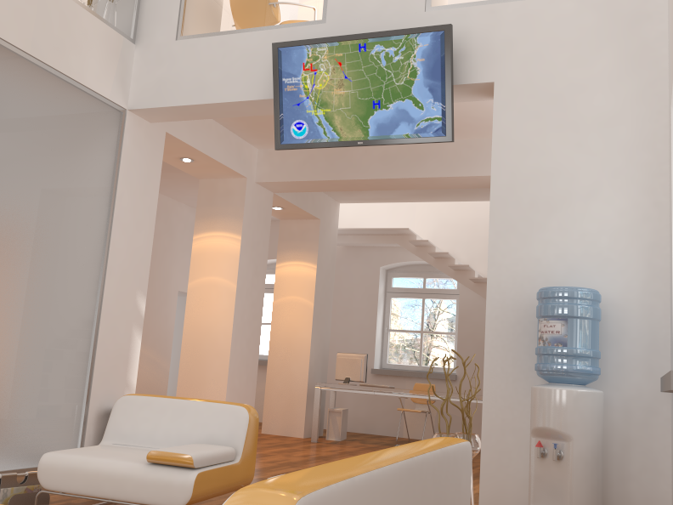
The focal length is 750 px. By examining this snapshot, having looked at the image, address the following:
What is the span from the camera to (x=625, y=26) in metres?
5.08

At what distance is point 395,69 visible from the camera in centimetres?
542

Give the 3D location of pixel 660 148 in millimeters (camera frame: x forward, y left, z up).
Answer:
(4866, -2076, 668)

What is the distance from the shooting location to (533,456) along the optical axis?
451cm

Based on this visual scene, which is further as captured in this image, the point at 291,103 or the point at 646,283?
the point at 291,103

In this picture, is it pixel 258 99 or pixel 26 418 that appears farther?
pixel 258 99

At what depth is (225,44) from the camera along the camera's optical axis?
20.4 feet

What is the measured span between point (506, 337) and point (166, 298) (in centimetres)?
768

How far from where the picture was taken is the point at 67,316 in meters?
5.86

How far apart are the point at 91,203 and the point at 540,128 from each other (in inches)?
140

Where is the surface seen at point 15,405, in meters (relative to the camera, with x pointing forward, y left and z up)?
(5.37, 2.30, -1.09)

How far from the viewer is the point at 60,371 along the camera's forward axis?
579cm

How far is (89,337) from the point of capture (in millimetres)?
6101

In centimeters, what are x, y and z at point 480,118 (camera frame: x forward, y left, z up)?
(726, -138, 129)

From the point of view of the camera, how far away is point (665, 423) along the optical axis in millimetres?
4589

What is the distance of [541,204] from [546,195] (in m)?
0.07

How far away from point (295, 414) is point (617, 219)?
631cm

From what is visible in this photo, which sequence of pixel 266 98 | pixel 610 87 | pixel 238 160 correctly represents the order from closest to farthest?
pixel 610 87
pixel 266 98
pixel 238 160

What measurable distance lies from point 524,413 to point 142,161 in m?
3.92

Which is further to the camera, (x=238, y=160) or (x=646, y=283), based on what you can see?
(x=238, y=160)

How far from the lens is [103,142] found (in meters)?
6.22

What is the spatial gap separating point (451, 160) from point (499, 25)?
2612 mm

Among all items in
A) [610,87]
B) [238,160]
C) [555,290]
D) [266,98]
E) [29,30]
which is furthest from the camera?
[238,160]
